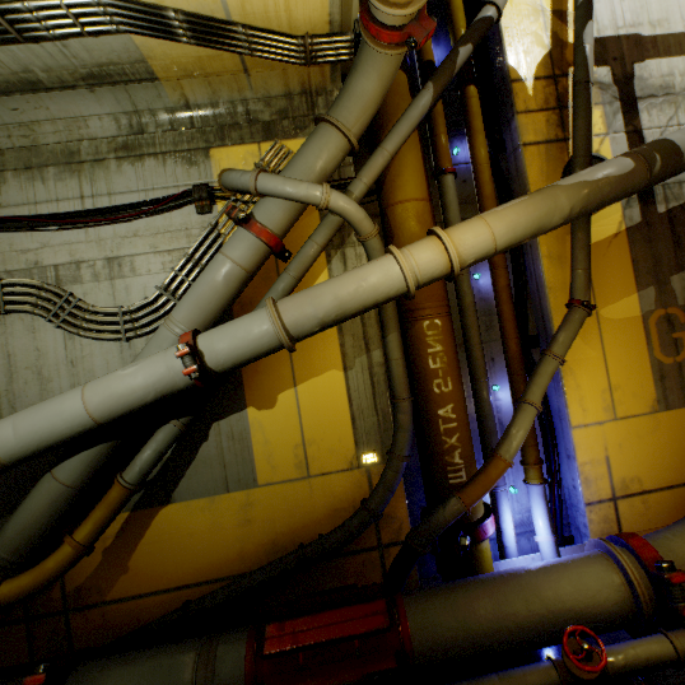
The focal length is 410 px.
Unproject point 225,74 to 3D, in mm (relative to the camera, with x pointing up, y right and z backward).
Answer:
(3350, -1439, -4990)

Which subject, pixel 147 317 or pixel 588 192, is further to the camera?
pixel 147 317

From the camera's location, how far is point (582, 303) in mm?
5042

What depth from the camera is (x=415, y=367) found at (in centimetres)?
533

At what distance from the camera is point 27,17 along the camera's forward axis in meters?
3.76

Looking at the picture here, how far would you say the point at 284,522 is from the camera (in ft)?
17.9

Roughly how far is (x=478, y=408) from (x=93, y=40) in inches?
244

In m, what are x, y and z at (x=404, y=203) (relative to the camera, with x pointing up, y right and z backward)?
(1.84, 0.82, -5.21)

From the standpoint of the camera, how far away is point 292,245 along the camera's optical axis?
5437 millimetres

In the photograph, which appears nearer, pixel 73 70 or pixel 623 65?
pixel 73 70

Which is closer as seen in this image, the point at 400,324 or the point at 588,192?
the point at 588,192

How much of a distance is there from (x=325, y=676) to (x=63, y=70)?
6.97 metres

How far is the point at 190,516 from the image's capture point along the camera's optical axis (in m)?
5.44

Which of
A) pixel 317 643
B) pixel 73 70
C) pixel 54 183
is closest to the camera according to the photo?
pixel 317 643

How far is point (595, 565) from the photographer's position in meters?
4.49

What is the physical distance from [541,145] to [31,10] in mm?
5938

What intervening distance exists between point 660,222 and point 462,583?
5566 mm

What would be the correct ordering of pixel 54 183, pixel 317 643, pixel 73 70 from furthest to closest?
pixel 54 183
pixel 73 70
pixel 317 643

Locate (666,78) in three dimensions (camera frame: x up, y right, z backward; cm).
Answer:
(391, 480, -553)

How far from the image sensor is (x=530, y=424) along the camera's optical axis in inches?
196

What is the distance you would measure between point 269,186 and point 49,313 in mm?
3256

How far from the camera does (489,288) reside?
5949 millimetres

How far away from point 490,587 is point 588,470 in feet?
7.43
